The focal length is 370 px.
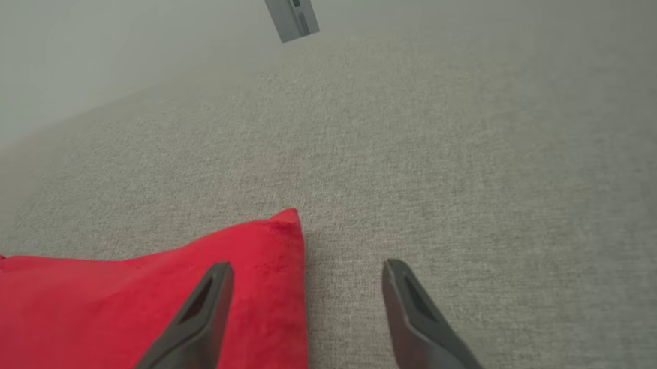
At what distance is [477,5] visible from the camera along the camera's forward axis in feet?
1.00

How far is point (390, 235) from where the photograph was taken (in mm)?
160

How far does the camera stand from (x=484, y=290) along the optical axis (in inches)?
5.21

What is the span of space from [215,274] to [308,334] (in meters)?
0.06

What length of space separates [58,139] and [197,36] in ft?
1.17

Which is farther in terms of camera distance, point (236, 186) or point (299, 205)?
point (236, 186)

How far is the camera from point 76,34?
2.347 ft

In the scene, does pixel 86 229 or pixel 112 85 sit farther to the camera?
pixel 112 85

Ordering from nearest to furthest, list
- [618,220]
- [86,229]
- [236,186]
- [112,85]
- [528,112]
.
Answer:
1. [618,220]
2. [528,112]
3. [236,186]
4. [86,229]
5. [112,85]

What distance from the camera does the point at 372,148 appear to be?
0.669 ft

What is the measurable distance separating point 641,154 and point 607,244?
4.7 centimetres

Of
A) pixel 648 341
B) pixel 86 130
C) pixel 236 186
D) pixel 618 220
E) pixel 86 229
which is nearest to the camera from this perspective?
pixel 648 341

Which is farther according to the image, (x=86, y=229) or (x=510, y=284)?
(x=86, y=229)

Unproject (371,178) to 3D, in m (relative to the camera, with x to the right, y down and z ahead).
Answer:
(0.021, -0.002, 0.187)

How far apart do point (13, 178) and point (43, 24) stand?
49.9 centimetres

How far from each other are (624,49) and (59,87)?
963mm

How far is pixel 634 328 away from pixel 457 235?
62 mm

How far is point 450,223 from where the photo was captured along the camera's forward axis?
155 mm

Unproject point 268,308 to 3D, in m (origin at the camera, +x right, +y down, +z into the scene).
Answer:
(-0.022, 0.045, 0.129)

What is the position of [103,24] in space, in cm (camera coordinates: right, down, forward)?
(-41.6, -29.5, 69.7)

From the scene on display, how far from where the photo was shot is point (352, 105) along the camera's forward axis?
242 millimetres

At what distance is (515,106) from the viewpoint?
195 mm

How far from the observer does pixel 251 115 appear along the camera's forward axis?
0.909ft
